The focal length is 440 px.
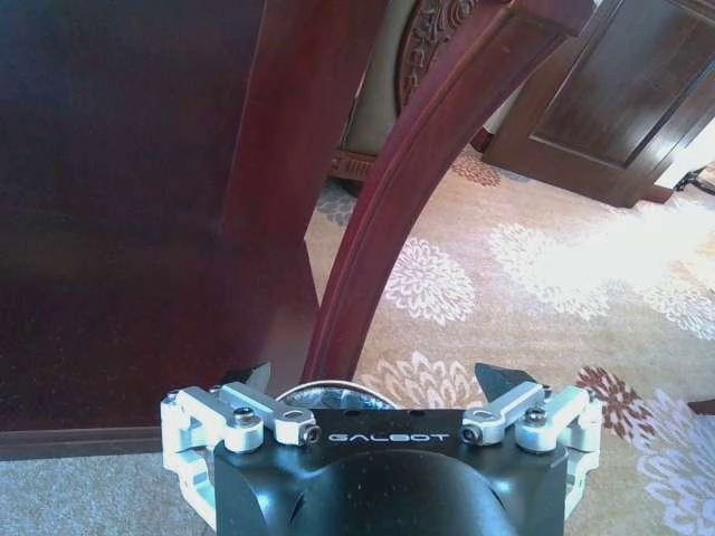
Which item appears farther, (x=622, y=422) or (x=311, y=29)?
(x=622, y=422)

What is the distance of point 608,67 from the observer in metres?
1.693

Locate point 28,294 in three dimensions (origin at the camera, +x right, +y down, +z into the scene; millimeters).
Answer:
(-496, 37, 660)

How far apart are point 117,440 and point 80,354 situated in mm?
137

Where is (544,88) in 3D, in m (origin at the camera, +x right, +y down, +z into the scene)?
(0.766, -0.728, 1.739)

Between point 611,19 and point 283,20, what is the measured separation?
59.05 inches

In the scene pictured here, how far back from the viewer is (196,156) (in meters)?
0.768

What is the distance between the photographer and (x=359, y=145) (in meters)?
1.175

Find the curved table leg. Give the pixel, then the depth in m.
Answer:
(387, 211), 0.494 m

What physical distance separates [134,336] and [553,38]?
66.1cm

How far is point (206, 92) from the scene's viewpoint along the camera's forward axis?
2.289ft

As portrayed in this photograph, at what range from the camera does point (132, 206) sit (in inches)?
31.48

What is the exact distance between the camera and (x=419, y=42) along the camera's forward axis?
101.1 centimetres

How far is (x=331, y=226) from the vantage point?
1174 millimetres

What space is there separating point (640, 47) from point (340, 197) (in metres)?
1.340

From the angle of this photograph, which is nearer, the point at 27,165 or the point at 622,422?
the point at 27,165

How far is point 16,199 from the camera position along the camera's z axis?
0.733 metres

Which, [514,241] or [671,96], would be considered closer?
[514,241]
